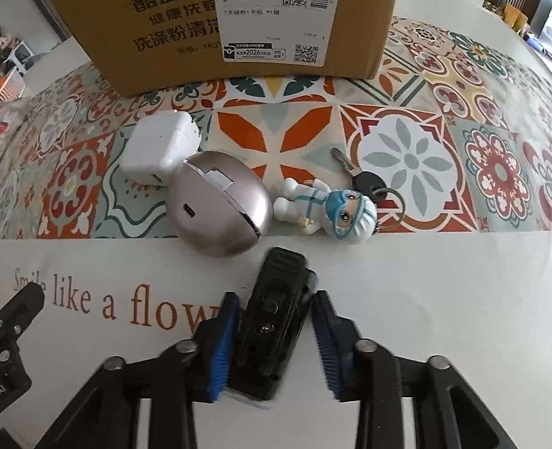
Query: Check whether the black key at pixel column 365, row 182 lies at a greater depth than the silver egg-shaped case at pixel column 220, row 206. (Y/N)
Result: Y.
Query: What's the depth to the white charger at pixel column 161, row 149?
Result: Roughly 0.130 meters.
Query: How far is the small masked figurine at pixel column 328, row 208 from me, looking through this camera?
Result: Roughly 0.115 meters.
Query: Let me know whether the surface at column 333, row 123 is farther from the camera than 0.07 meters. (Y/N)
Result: Y.
